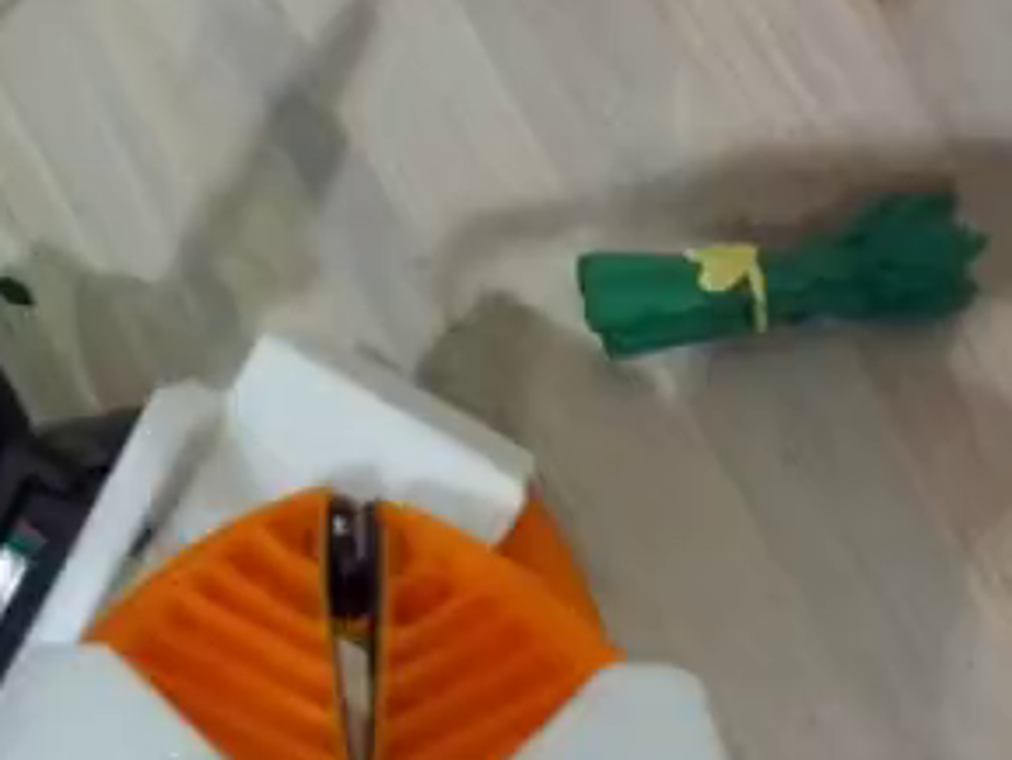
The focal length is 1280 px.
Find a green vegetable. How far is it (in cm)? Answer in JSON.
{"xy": [779, 285], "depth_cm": 32.9}
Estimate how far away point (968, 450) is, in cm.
34.6
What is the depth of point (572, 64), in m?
0.36
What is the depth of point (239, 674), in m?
0.14
